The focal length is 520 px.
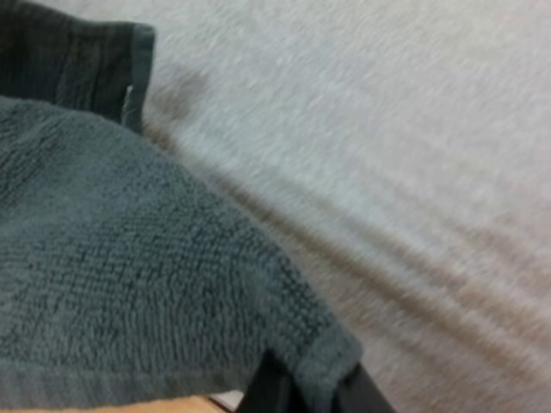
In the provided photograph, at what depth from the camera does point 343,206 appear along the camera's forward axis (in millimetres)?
382

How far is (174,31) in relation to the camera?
427mm

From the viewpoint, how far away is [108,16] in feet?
1.451
